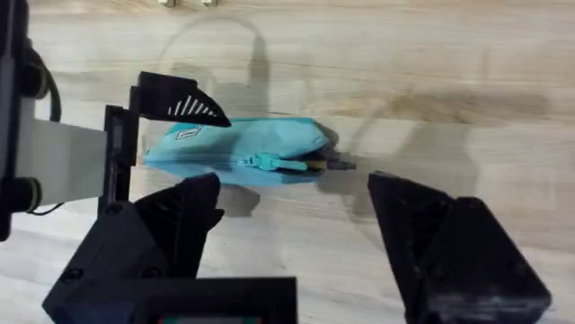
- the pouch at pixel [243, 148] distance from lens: 37.7cm.
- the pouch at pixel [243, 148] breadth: 8.5cm.
